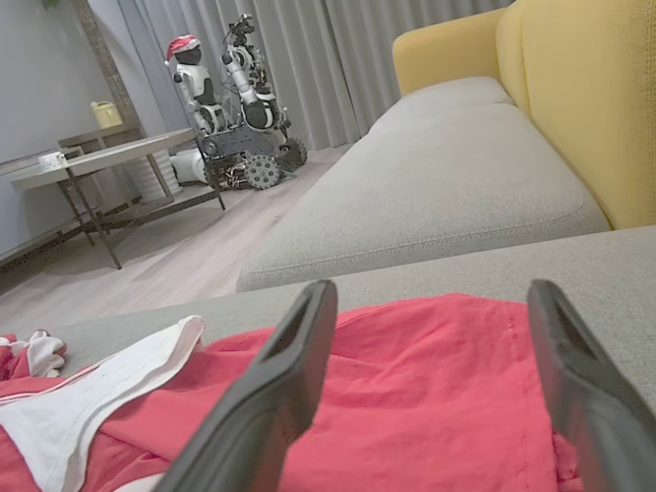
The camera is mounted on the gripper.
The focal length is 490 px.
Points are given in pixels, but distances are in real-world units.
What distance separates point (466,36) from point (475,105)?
Approximately 125.9 centimetres.
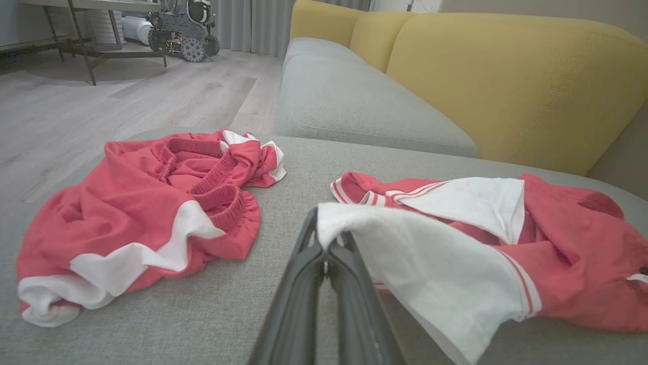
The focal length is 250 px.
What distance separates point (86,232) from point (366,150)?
Approximately 36.1 centimetres.
